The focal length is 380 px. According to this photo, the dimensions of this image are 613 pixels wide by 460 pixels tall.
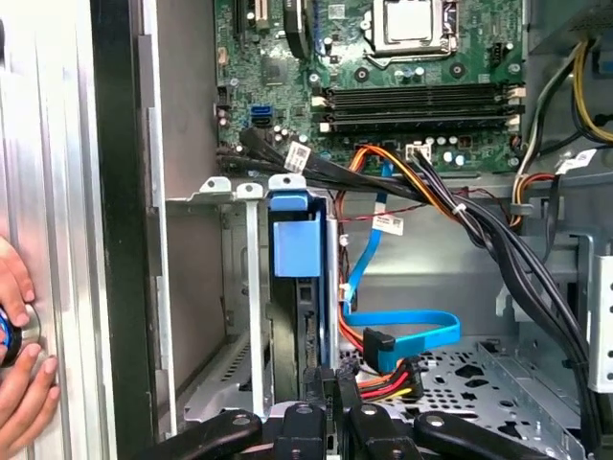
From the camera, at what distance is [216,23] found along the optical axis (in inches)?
12.25

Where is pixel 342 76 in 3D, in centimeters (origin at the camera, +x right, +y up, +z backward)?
(3.0, 12.8, -30.5)

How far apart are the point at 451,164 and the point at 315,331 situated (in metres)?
0.190

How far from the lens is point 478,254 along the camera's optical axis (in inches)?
12.77

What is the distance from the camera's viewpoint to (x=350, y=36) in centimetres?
30.3

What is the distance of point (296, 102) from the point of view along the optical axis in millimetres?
309

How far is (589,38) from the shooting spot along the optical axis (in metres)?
0.274

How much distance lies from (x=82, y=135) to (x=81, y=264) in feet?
0.398

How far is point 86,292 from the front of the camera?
0.361 meters

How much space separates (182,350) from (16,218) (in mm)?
254

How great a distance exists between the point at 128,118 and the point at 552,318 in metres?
0.231

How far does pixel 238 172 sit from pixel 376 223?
0.123 m

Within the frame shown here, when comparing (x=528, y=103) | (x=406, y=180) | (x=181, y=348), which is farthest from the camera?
(x=528, y=103)

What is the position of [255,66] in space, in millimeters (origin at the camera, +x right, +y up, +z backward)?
(-41, 139, -311)

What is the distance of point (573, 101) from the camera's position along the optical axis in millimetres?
273

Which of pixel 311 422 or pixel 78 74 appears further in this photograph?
pixel 78 74

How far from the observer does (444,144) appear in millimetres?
299

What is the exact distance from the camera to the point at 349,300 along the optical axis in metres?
0.266

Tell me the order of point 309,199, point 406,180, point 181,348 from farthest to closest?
point 406,180, point 181,348, point 309,199

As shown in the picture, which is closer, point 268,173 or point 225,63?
point 268,173

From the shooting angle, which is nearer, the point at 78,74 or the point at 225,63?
the point at 225,63

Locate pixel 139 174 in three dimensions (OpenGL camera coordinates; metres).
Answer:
(-0.072, 0.026, -0.165)

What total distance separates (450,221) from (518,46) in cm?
14.5
